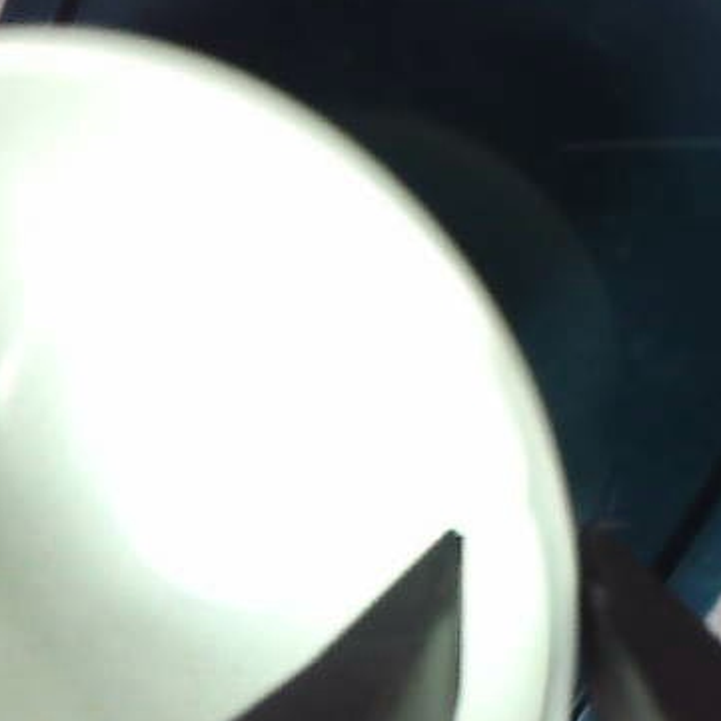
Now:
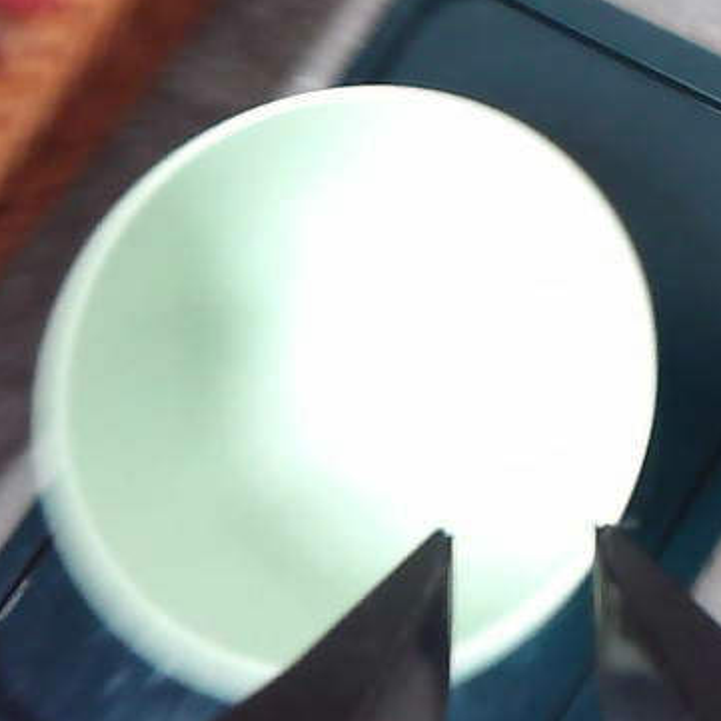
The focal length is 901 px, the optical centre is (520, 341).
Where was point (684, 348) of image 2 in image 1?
[640, 358]
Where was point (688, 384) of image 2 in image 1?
[646, 412]
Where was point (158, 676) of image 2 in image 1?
out of view
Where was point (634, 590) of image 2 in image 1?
on the gripper
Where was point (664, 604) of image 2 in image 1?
on the gripper
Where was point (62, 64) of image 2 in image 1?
out of view
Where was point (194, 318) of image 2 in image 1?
out of view
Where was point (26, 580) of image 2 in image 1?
out of view
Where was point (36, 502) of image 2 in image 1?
out of view
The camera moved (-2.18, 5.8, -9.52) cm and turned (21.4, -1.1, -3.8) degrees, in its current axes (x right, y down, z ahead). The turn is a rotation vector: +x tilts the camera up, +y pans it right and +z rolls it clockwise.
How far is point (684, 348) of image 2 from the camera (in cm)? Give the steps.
Match in image 1: (640, 358)
Lens distortion: small
Without the rotation = (640, 358) rotated by (-21.4, 1.1, 3.8) degrees = (655, 724)
Shift in y = 724 - 348 = 376 px
Pixels from centre = 724 - 341 = 383 px
Depth = (focal length * move down - pixels from centre * move ahead) / shift = (901 * 5.8 - 383 * (-9.52)) / 376 = (5225.8 - (-3646.16)) / 376 = 8871.96 / 376 = 23.6 cm
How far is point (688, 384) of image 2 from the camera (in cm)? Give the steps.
Match in image 1: (646, 412)
Lens distortion: small
Without the rotation = (646, 412) rotated by (-21.4, 1.1, 3.8) degrees = (661, 790)
Shift in y = 790 - 384 = 406 px
Pixels from centre = 790 - 341 = 449 px
Depth = (focal length * move down - pixels from centre * move ahead) / shift = (901 * 5.8 - 449 * (-9.52)) / 406 = (5225.8 - (-4274.48)) / 406 = 9500.28 / 406 = 23.4 cm
